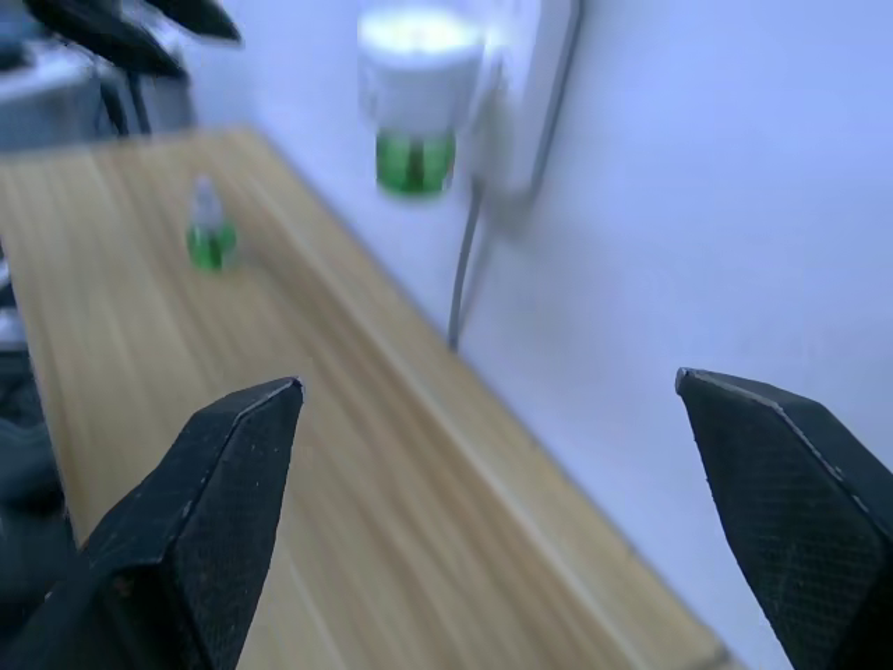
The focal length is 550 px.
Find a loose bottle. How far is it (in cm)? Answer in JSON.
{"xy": [211, 237], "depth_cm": 49.6}
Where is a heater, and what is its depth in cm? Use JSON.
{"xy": [416, 67], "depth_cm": 25.0}
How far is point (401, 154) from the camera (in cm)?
28.3
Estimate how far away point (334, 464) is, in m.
0.389
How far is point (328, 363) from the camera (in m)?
0.451
